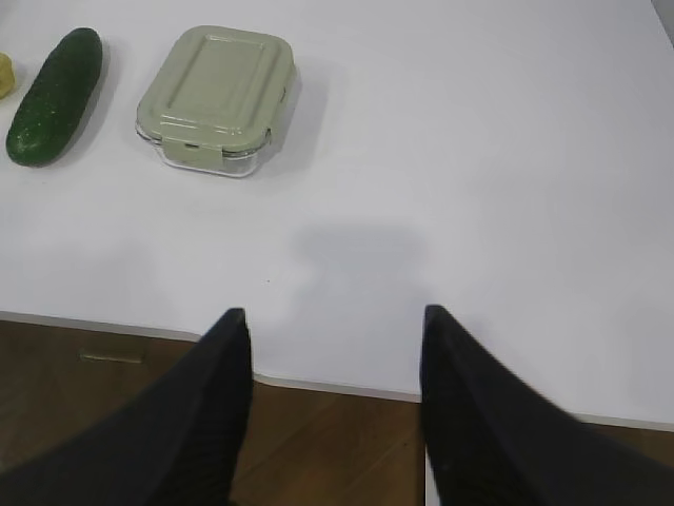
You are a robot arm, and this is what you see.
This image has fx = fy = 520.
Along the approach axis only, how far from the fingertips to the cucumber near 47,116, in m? 0.330m or so.
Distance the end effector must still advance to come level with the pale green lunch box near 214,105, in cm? Estimated 31.7cm.
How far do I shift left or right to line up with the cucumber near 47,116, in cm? 22.5cm left to line up with the cucumber near 47,116.
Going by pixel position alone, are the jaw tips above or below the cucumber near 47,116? In the photo, the jaw tips are below the cucumber near 47,116.
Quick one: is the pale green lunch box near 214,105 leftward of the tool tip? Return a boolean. True
